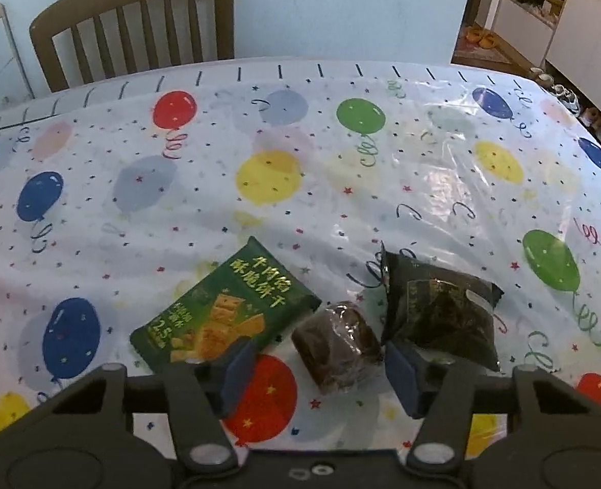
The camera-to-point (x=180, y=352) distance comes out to 16.6 cm.
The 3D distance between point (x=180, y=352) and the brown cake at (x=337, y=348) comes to 7.3 cm.
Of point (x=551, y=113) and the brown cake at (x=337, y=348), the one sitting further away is point (x=551, y=113).
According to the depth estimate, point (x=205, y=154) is 26.0 cm from the camera.
